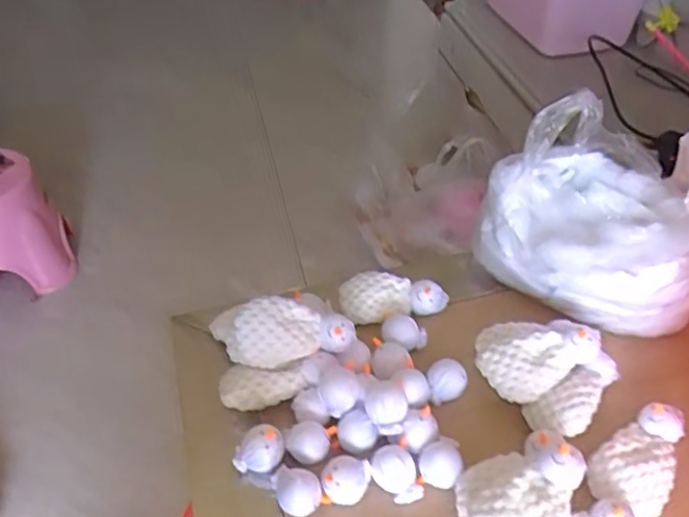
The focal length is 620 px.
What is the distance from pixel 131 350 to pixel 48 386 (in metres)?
0.195

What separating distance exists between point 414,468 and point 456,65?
1.473 meters

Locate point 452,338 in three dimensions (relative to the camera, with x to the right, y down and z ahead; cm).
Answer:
(8.3, 6.2, 47.7)

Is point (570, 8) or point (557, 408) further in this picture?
point (570, 8)

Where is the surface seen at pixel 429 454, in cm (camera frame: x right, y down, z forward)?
(5.0, 11.5, 36.7)

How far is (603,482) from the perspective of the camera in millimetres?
359

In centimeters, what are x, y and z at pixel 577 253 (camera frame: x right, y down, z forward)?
(15.3, -0.3, 40.7)

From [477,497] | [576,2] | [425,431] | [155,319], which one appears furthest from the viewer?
[155,319]

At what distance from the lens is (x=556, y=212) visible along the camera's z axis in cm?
44.2

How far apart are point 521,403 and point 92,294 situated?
1.213 m

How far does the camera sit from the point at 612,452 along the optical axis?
1.199 feet

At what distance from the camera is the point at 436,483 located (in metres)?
0.363

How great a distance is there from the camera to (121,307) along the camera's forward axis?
138.7 centimetres

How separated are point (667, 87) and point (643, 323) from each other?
1.024 metres

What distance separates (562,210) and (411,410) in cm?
18.2

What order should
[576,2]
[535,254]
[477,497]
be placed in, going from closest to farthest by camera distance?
[477,497] < [535,254] < [576,2]

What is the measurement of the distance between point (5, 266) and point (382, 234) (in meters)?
0.857

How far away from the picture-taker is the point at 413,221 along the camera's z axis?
1442 millimetres

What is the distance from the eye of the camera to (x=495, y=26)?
61.34 inches

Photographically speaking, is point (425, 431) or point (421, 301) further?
point (421, 301)

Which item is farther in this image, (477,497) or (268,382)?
(268,382)

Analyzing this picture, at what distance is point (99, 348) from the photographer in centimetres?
136.8

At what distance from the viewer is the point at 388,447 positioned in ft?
1.213
